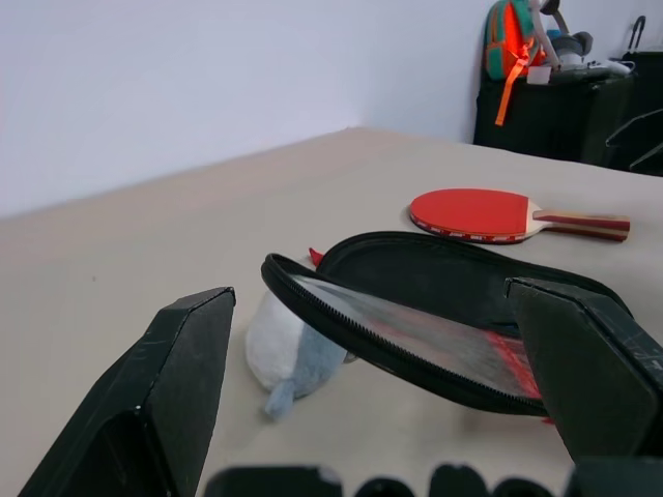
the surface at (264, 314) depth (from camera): 25.0 cm
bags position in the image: (514, 41)
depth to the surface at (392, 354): 14.0 cm
